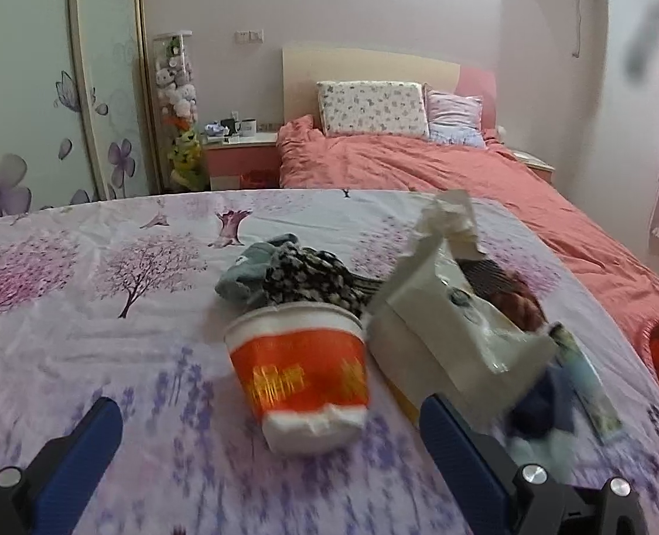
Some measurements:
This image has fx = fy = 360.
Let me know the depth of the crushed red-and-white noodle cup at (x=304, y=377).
8 inches or so.

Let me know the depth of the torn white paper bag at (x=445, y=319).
8 inches or so.

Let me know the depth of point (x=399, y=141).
76 inches or so.

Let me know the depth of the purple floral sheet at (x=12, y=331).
9 inches or so.

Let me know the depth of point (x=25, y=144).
33 inches or so.

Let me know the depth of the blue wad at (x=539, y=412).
7 inches or so.

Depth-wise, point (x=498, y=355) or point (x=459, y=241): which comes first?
Pretty sure it's point (x=498, y=355).

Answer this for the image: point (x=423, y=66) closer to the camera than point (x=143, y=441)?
no

